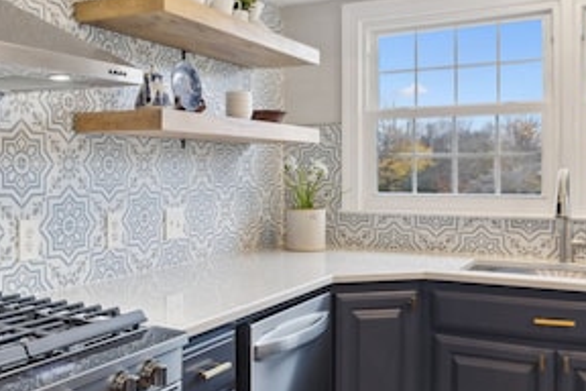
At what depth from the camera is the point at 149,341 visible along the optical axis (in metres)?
1.60

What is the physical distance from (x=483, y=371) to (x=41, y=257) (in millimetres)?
1624

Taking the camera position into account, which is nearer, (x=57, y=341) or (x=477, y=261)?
(x=57, y=341)

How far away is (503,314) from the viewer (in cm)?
265

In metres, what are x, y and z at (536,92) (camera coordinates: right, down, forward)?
(1.08, -0.47, 3.34)

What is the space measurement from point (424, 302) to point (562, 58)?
1299 millimetres

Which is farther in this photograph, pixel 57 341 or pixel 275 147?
pixel 275 147

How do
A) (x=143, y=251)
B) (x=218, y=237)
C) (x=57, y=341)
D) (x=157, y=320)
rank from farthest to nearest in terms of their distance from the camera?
1. (x=218, y=237)
2. (x=143, y=251)
3. (x=157, y=320)
4. (x=57, y=341)

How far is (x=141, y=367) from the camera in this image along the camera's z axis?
152 cm

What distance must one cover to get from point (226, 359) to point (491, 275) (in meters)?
1.16

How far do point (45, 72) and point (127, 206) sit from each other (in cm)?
105

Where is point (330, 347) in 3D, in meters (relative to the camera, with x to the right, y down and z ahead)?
(0.13, 0.55, 2.62)

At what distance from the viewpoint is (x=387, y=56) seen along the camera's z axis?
3613mm

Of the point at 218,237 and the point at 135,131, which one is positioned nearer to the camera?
the point at 135,131

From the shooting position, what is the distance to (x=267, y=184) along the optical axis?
349 centimetres

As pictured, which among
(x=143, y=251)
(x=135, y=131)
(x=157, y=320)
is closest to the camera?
(x=157, y=320)

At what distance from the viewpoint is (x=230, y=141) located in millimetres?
2971

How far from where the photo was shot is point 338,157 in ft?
11.9

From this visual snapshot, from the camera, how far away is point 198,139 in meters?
2.85

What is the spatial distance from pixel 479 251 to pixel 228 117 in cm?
141

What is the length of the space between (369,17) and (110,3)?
5.41 feet

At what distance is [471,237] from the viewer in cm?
337

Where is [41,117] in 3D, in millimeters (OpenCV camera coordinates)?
(-781, -243, 2132)
